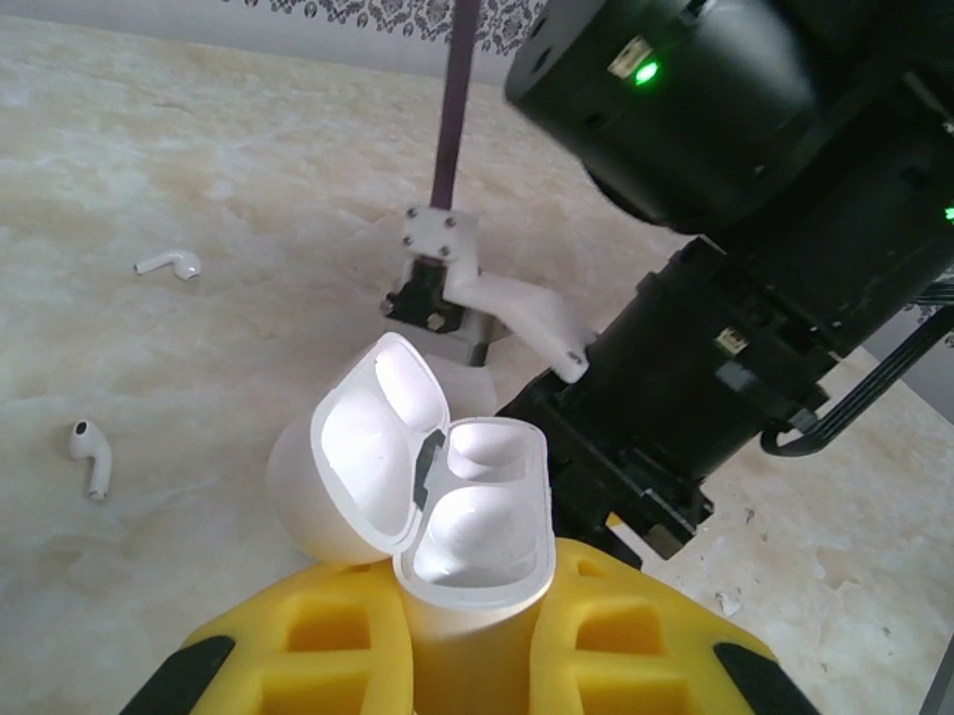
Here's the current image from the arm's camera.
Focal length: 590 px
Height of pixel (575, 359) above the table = 136 mm
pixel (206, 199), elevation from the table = 0 mm
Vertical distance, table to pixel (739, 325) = 174 mm
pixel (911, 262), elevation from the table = 206 mm
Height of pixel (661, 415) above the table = 142 mm
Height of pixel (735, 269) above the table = 183 mm
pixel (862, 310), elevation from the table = 192 mm
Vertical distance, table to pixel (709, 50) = 226 mm
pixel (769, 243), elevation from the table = 193 mm
